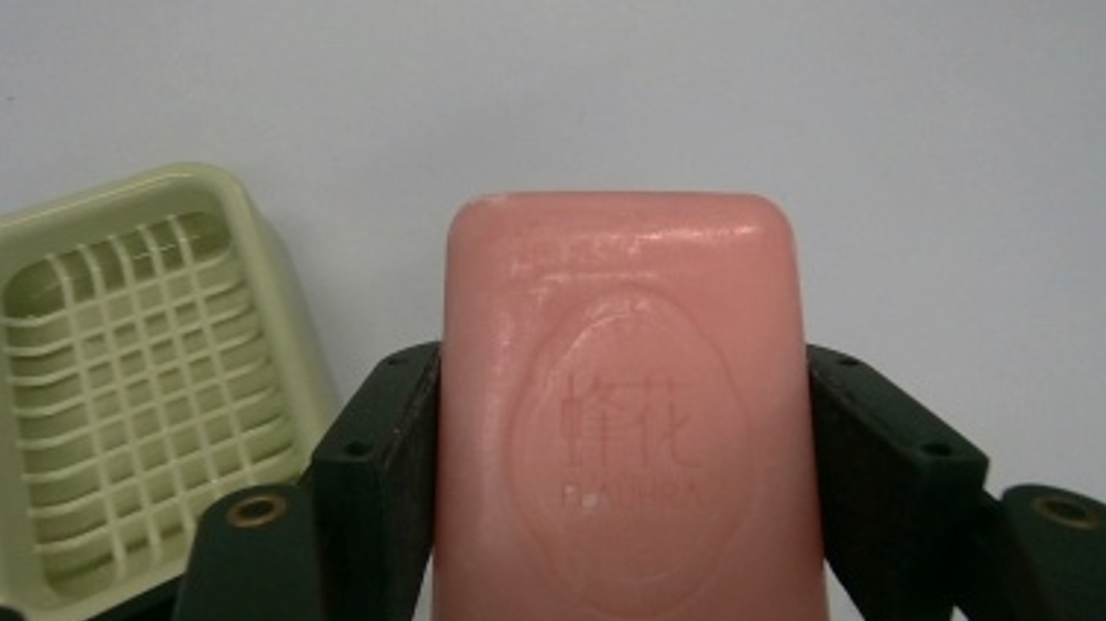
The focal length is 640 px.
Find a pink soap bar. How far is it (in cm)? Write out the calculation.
Position in the image: (630, 563)
Opposite edges: (439, 450), (810, 450)
Span in the image = 810 − 439 = 371 px
Physical span ≈ 4.9 cm
Depth = focal length × physical span / span in the image = 640 × 4.9 / 371 = 8.5 cm
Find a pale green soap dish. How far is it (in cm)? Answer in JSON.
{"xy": [136, 398], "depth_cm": 17.6}
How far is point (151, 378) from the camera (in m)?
0.18
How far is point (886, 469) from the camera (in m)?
0.07
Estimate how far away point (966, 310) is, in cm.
21.6
